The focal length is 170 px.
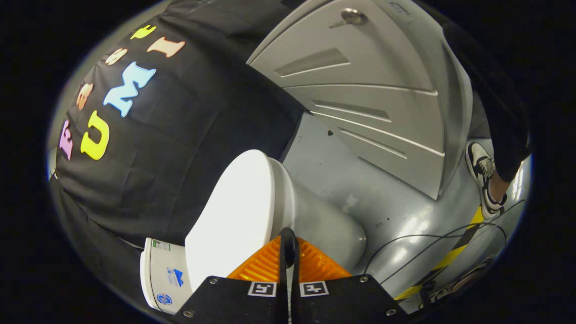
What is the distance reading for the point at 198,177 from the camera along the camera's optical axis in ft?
3.00

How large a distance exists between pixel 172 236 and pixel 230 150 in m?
0.82

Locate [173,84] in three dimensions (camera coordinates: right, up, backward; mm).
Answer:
(-690, 544, -709)

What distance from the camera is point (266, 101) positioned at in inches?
42.36

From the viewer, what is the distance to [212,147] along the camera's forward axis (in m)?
0.93

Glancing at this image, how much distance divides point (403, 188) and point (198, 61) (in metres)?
1.29

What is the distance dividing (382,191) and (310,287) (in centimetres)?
52.2

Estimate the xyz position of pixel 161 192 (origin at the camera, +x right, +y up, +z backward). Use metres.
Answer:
(-0.785, -0.206, -0.790)

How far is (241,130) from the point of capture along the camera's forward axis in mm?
1014

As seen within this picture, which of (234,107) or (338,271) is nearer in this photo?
(338,271)

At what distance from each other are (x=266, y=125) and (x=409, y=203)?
98.6 cm

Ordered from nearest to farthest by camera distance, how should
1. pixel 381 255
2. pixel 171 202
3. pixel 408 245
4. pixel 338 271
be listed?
pixel 338 271 < pixel 408 245 < pixel 381 255 < pixel 171 202

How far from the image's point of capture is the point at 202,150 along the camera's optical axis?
0.90m

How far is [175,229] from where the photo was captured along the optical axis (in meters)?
0.84

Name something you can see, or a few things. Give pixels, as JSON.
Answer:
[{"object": "round metal knob", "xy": [353, 16]}, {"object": "tank", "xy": [164, 279]}, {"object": "grey-white bowl", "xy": [324, 225]}, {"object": "glossy grey floor", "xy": [348, 173]}]

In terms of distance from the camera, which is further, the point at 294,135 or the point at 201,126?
the point at 294,135

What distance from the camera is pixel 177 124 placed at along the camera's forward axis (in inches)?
31.07

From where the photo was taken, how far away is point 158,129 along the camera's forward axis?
731 millimetres
